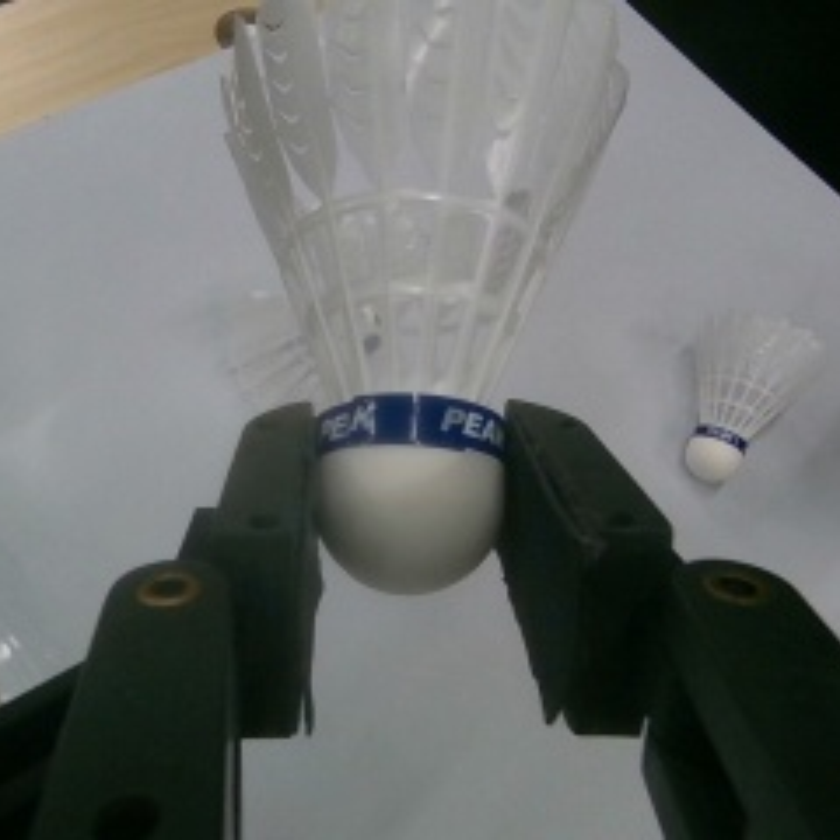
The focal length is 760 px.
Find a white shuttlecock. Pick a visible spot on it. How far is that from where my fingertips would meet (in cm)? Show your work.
Where the fingertips would meet: pixel (401, 470), depth ≈ 11.4 cm
White shuttlecock: pixel (761, 351), depth ≈ 36.5 cm
Forward = object depth - fingertip depth = 36.5 - 11.4 = 25.1 cm
Right of the fingertips ≈ 19.5 cm
Down from the fingertips ≈ -4.0 cm
Total distance = sqrt(forward^2 + right^2 + down^2) = sqrt(25.1^2 + 19.5^2 + (-4.0)^2) = 32.0 cm
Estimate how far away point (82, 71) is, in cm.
43.0
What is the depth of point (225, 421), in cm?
34.2
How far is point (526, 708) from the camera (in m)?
0.319
